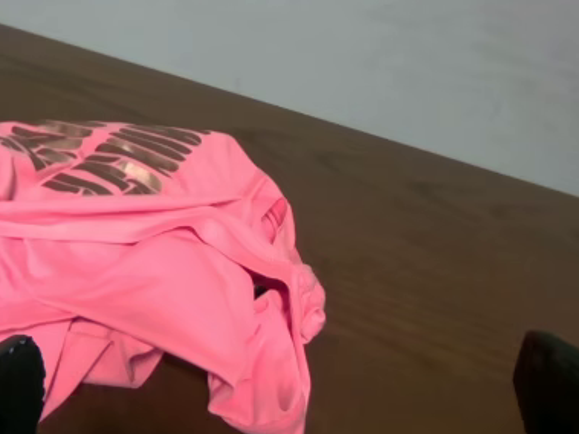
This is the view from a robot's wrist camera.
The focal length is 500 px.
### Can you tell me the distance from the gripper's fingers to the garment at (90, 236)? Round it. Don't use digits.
Twenty-three centimetres

